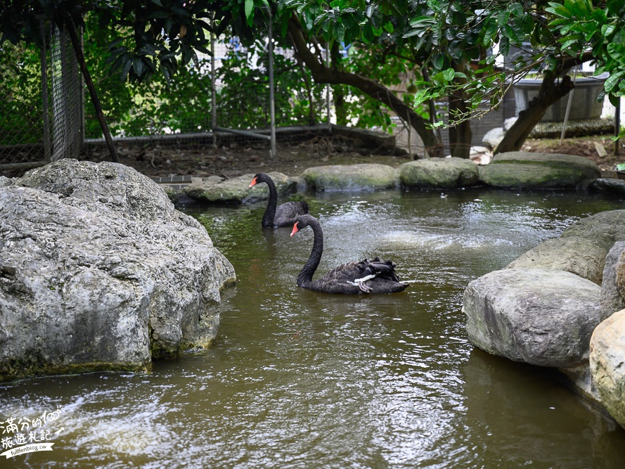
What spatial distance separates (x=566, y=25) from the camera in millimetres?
3690

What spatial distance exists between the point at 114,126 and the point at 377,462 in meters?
11.2

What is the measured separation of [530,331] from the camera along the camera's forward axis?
423cm

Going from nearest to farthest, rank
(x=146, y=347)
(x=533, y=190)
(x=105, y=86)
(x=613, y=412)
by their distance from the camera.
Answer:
(x=613, y=412) → (x=146, y=347) → (x=533, y=190) → (x=105, y=86)

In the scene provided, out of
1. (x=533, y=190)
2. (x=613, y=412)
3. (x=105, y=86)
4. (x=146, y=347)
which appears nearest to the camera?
(x=613, y=412)

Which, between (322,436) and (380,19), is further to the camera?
(380,19)

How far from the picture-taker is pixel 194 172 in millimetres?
11844

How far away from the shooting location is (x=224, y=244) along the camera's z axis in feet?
26.6

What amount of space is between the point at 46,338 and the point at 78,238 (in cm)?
76

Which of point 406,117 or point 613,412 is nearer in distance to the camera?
point 613,412

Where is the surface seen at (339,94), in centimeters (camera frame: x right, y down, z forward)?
(57, -289, 1503)

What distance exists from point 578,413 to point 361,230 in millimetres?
4736

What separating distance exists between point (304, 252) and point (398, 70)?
6.87 metres

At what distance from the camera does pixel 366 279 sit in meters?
6.17

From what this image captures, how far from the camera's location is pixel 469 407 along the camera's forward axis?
414cm

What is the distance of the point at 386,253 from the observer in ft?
24.7

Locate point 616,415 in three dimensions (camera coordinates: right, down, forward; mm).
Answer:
(1528, 909, 3638)

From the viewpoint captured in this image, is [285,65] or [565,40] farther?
[285,65]

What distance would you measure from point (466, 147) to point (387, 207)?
3.84 m

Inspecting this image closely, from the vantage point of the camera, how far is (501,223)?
343 inches

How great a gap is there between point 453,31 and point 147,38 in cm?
448

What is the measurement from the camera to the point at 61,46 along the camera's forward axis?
10.3 metres

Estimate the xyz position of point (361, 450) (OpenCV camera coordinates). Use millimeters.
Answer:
(249, 1090, 3667)
